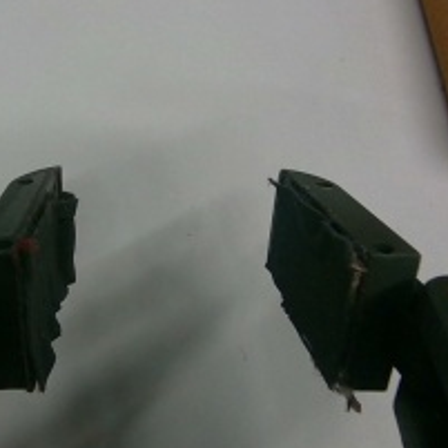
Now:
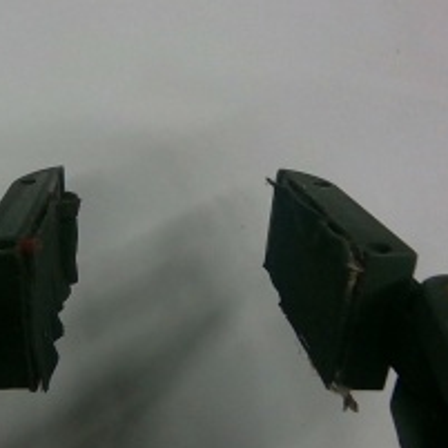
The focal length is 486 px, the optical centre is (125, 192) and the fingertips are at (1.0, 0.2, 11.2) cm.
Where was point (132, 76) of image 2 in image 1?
[116, 83]
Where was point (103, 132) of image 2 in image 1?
[92, 137]
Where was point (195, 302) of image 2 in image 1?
[187, 305]
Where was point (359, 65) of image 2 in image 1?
[319, 73]
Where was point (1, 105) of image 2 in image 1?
out of view
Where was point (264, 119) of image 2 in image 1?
[240, 124]
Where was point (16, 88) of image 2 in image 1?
[1, 93]
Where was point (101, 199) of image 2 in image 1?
[94, 203]
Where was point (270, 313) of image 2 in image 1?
[260, 316]
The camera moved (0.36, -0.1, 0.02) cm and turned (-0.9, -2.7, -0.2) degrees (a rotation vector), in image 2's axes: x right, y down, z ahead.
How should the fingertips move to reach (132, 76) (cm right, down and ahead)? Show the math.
Match in image 1: (116, 83)
Lens distortion: small
With the camera's turn undone = (116, 83) rotated by (0.9, 2.7, 0.2) degrees = (139, 75)
Disparity in x = 139 − 132 = 7 px, too small to triangulate
Depth by eye ≈ 15.0 cm
Right of the camera = (x − centre x) × depth / focal length = (132 − 125) × 15.0 / 486 = 0.2 cm
Down from the camera = (y − centre y) × depth / focal length = (76 − 192) × 15.0 / 486 = -3.6 cm
Offset = (right, down, depth) − fingertips = (0.2, -3.6, 15.0) − (1.0, 0.2, 11.2) = (-0.8, -3.8, 3.8) cm
Between the fingers? no
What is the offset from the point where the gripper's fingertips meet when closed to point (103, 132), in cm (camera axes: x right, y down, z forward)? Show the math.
Match in image 1: (92, 137)
Lens distortion: small
With the camera's turn undone = (92, 137) rotated by (0.9, 2.7, 0.2) degrees = (115, 129)
Disparity in x = 115 − 103 = 12 px
Pixels from centre = 115 − 125 = -10 px
Depth = (focal length × move right − pixels from centre × move ahead) / disparity = (486 × 0.36 − (-10) × 0.02) / 12 = (174.96 − (-0.2)) / 12 = 175.16 / 12 = 14.6 cm
Right of the camera = (x − centre x) × depth / focal length = (103 − 125) × 14.6 / 486 = -0.7 cm
Down from the camera = (y − centre y) × depth / focal length = (132 − 192) × 14.6 / 486 = -1.8 cm
Offset = (right, down, depth) − fingertips = (-0.7, -1.8, 14.6) − (1.0, 0.2, 11.2) = (-1.7, -2.0, 3.4) cm
Between the fingers? no
